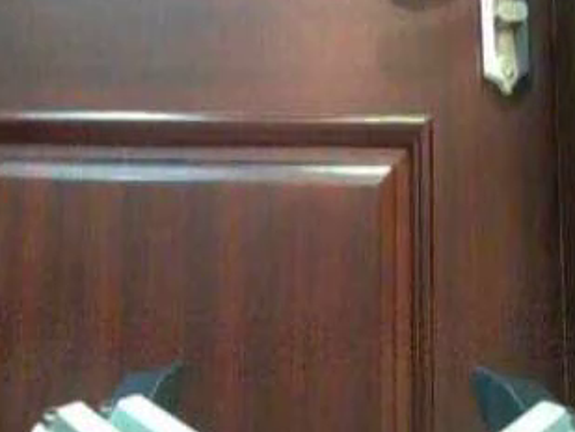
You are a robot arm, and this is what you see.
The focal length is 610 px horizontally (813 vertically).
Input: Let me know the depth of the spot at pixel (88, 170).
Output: approximately 55 cm
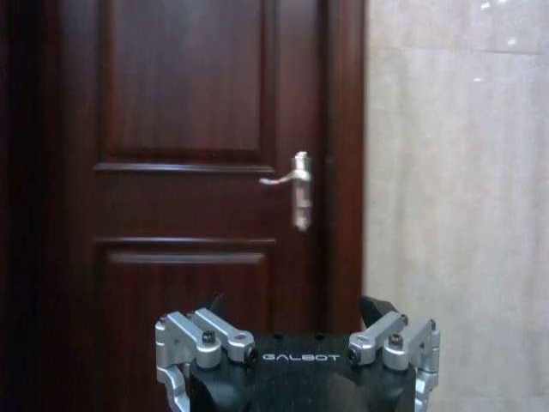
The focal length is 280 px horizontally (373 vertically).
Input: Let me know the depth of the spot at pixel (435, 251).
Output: approximately 61 cm
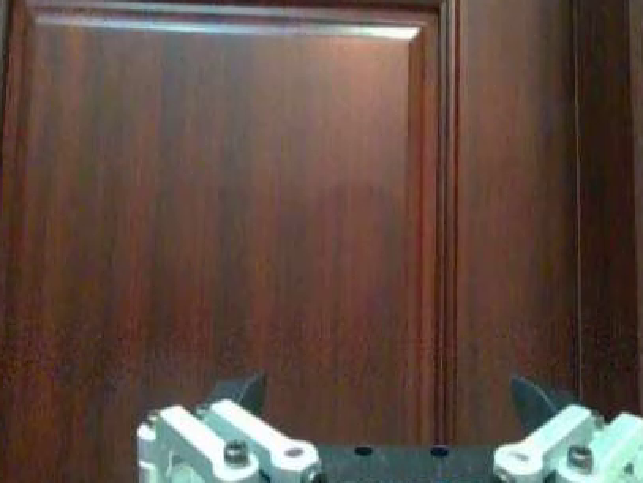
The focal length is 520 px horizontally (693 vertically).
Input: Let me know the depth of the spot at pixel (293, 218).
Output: approximately 48 cm
